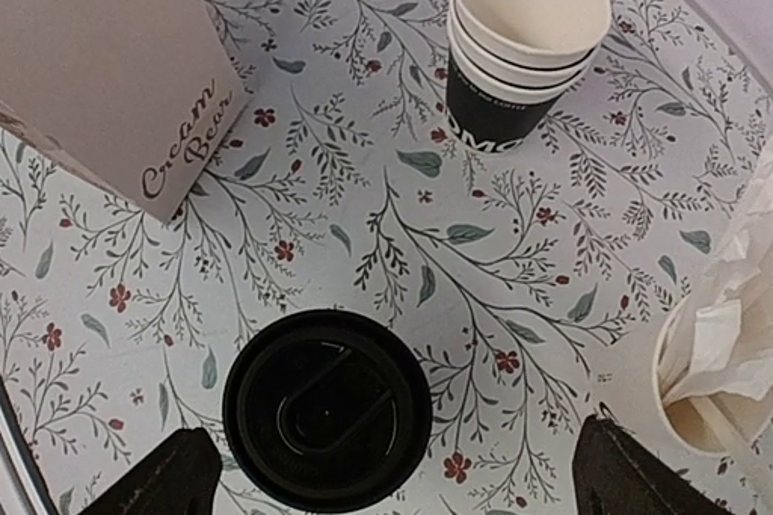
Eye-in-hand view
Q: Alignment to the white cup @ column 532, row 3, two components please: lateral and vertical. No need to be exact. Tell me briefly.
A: 87 millimetres right and 68 millimetres up.
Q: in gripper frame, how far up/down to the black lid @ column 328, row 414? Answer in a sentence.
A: It's 73 millimetres down in the gripper's frame.
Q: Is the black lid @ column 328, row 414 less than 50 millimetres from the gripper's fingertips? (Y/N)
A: N
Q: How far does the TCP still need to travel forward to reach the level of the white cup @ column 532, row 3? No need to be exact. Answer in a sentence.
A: I'd say 241 millimetres.
